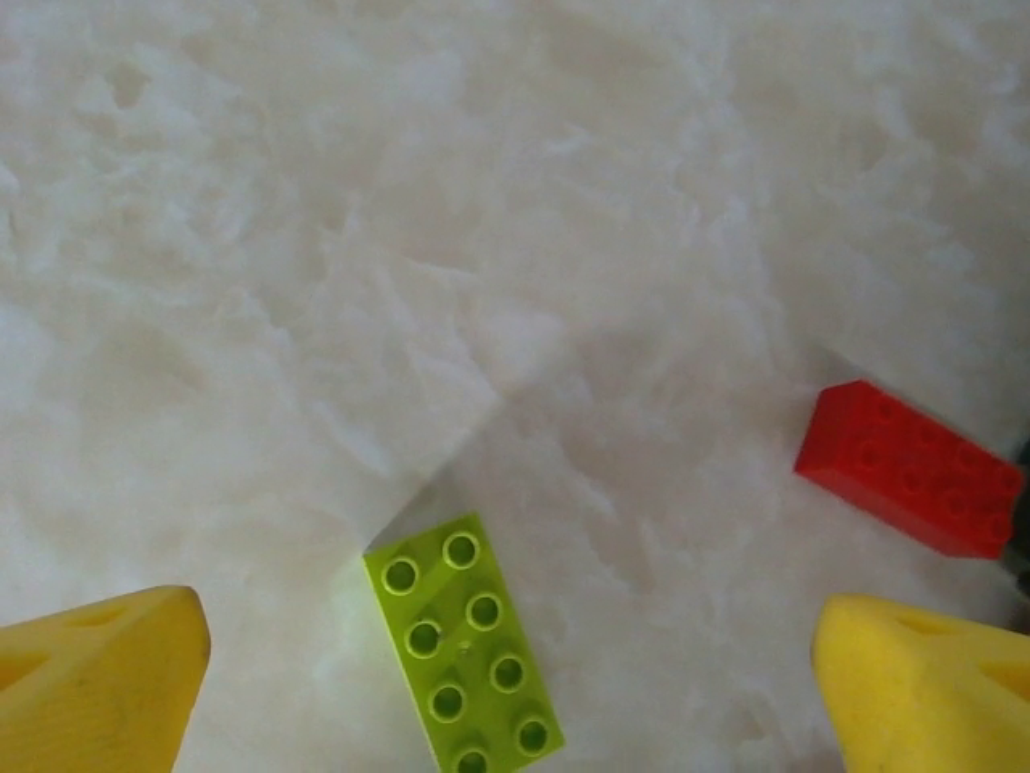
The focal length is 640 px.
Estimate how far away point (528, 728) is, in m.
0.16
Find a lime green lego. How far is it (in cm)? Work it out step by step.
Location: (448, 611)
Edge pixels: (405, 674), (521, 630)
Size in the image = √((521 - 405)² + (674 - 630)²) = 124 px
Physical size ≈ 3.0 cm
Distance from the camera = focal length × physical size / size in the image = 640 × 3.0 / 124 = 15.5 cm
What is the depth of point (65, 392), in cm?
16.7
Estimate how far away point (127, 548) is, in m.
0.16
